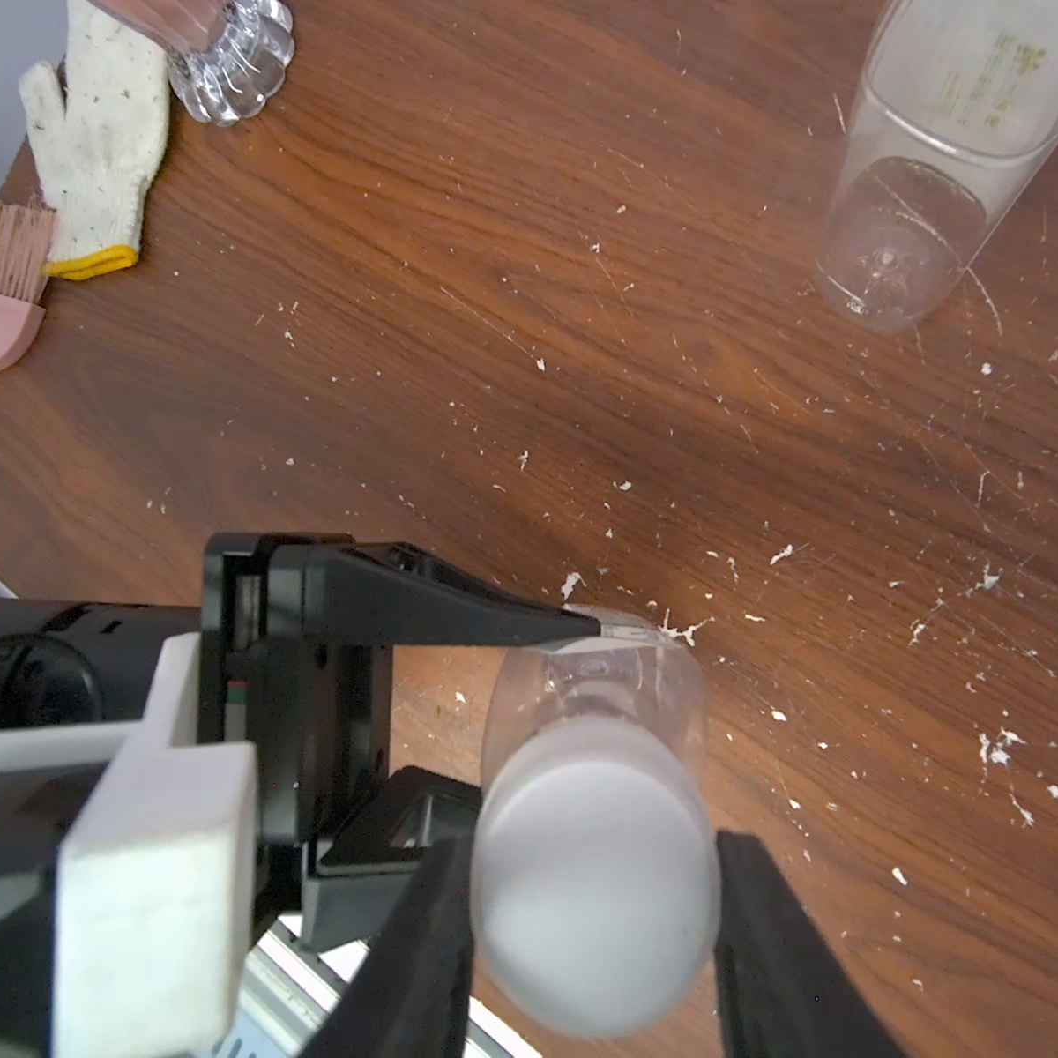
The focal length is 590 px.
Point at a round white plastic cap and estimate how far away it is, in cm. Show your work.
Pixel: (594, 879)
Endpoints: (472, 877), (718, 877)
Size in the image = 718 - 472 = 246 px
Real size ≈ 3.5 cm
Depth = focal length * real size / size in the image = 590 * 3.5 / 246 = 8.4 cm
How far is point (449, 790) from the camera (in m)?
0.186
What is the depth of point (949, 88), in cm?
16.8
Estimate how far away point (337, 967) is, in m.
0.312
